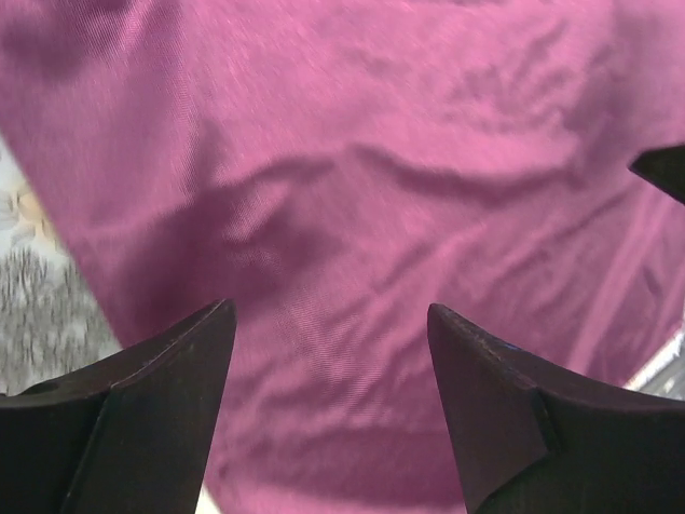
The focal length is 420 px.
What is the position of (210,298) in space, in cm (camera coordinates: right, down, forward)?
(-4.9, 1.5, 15.5)

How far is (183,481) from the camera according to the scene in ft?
0.33

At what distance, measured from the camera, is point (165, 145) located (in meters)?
0.13

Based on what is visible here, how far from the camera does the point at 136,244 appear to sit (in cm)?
13.5

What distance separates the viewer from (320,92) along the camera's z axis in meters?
0.16

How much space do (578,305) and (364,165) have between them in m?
0.23

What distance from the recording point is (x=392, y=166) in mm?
184

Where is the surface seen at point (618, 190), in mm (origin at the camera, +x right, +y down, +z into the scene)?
(196, -47, 301)

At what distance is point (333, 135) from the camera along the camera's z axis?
16.4cm

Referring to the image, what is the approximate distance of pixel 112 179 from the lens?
12.6cm

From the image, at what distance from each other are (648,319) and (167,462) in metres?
0.46

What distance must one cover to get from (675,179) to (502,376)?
207 mm

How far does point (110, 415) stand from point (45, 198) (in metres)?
0.08

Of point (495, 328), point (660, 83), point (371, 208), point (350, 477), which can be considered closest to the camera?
point (371, 208)

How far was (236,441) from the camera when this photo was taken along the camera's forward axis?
180mm

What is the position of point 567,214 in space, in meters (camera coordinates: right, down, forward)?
(0.145, -0.027, 0.273)

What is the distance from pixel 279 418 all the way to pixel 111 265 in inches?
3.99

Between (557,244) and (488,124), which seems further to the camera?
(557,244)

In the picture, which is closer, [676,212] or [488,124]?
[488,124]

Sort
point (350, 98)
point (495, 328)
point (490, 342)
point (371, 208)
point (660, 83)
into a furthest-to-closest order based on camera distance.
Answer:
point (660, 83)
point (495, 328)
point (371, 208)
point (350, 98)
point (490, 342)

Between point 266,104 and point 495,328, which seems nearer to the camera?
point 266,104

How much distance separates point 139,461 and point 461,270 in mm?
186

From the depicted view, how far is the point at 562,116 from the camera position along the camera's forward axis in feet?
0.79
